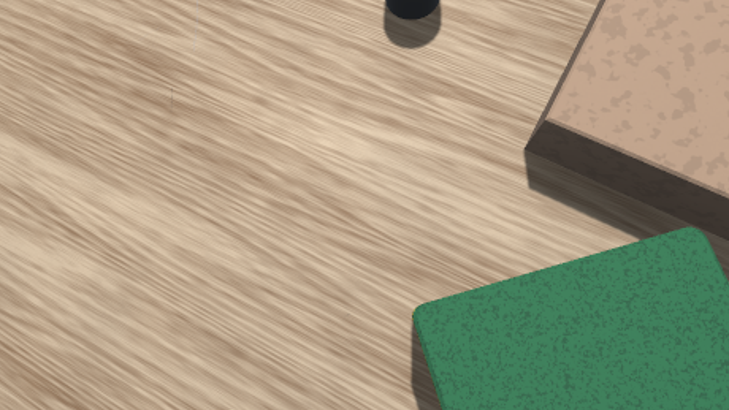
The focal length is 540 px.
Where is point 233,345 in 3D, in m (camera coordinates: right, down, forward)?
(-0.043, 0.046, 0.177)

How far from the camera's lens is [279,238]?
0.600 feet

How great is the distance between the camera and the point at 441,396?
13.2cm

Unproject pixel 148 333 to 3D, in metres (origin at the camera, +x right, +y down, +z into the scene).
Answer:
(-0.074, 0.044, 0.180)

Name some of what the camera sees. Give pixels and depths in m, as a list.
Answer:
- box (693,100): 0.151 m

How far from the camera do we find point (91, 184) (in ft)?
0.63

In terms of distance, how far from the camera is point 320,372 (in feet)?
0.57

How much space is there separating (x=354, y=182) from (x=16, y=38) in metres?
0.15

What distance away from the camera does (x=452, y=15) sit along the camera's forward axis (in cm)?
19.4

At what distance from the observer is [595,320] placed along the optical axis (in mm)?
133

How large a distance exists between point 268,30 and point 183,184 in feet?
0.21

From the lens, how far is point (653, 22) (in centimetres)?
15.6

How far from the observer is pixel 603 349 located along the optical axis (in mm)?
131

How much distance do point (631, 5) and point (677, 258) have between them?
7.2cm

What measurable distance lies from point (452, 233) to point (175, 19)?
13.2 centimetres
